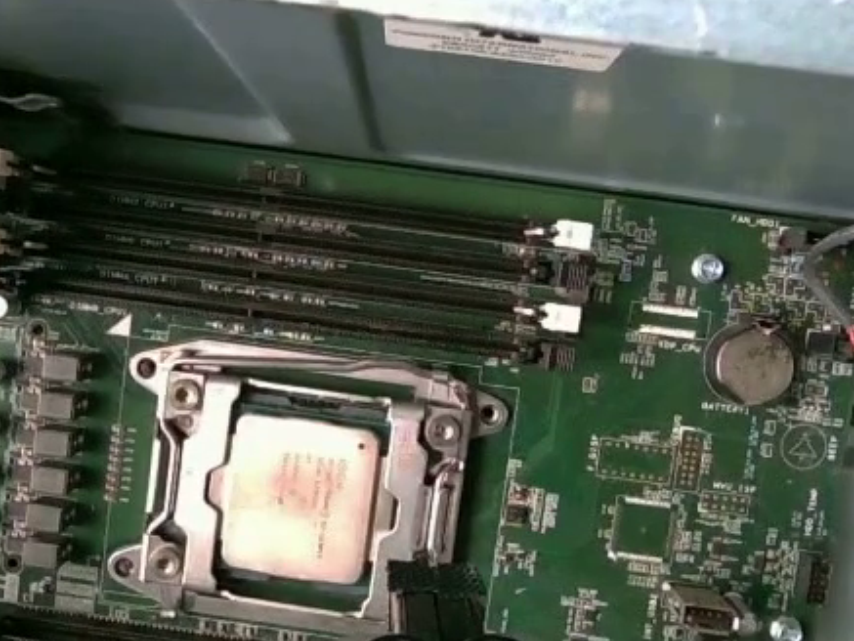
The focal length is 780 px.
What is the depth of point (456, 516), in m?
0.207
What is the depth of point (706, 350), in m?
0.207
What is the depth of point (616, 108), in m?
0.124
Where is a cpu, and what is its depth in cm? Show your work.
Pixel: (299, 491)
Endpoints: (210, 488), (371, 508)
Size in the image = √((371 - 210)² + (508 - 488)²) = 162 px
Real size ≈ 4.3 cm
Distance from the camera = focal length · real size / size in the image = 780 · 4.3 / 162 = 20.7 cm
